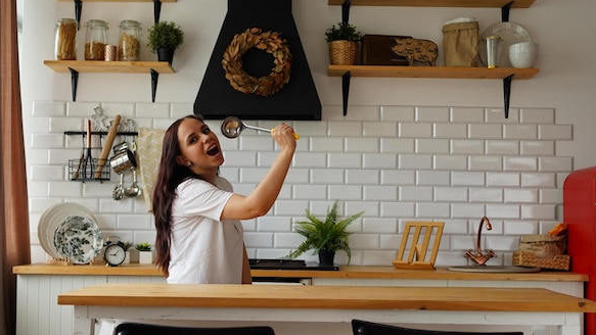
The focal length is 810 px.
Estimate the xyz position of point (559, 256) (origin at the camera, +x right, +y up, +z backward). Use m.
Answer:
(1.46, -0.50, -4.55)

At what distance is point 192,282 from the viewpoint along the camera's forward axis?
2.71 m

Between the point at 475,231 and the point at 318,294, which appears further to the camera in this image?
the point at 475,231

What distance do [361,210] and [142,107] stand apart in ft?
4.76

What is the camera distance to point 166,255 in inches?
110

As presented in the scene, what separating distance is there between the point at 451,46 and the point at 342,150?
89 centimetres

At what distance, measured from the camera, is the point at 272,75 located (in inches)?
181

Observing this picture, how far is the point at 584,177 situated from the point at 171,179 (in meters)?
2.63

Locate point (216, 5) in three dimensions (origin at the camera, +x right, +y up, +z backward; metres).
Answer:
(-0.50, 0.99, -4.96)

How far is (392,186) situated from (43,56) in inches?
88.6

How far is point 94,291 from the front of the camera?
236 cm

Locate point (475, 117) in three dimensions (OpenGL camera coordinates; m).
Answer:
(1.07, 0.30, -4.92)

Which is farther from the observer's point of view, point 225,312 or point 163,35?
point 163,35

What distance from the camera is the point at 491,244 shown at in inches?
192

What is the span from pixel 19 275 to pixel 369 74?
227 cm

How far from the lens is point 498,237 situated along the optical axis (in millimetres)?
4872

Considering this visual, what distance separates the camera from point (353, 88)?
4.91m

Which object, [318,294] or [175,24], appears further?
[175,24]

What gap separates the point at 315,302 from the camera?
2.22 meters

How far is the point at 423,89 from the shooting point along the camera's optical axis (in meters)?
4.93

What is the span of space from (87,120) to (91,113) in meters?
0.05
